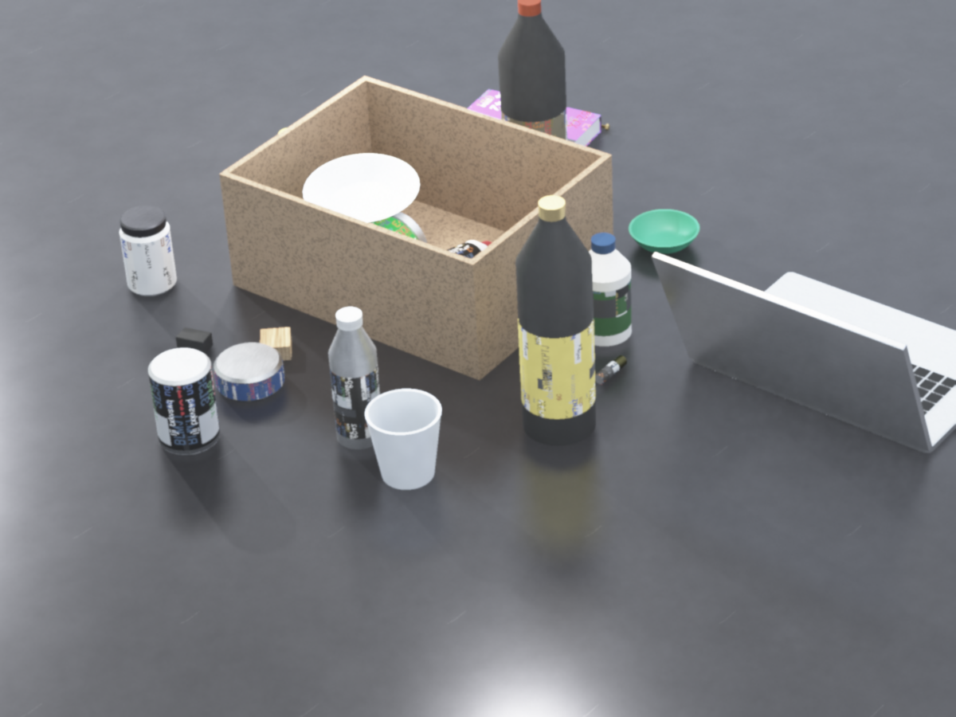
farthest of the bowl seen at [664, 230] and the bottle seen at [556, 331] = The bowl
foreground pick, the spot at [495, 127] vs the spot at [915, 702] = The spot at [915, 702]
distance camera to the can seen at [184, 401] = 2.87m
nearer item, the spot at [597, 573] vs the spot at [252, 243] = The spot at [597, 573]
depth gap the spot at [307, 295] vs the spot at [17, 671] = 0.51m
